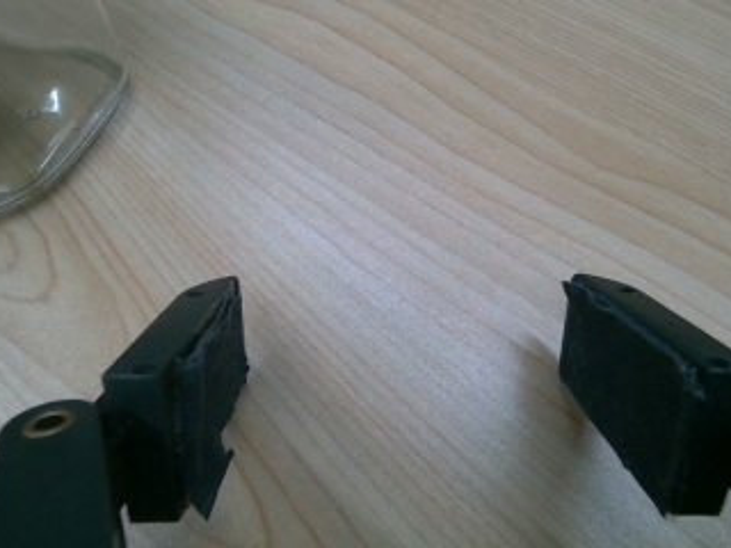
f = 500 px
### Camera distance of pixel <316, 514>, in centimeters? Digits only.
9.3

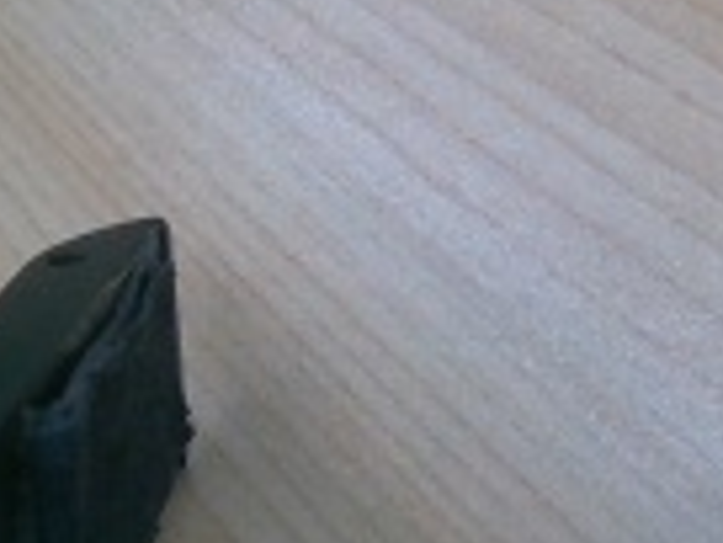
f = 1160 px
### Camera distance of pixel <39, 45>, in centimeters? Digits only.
13.2

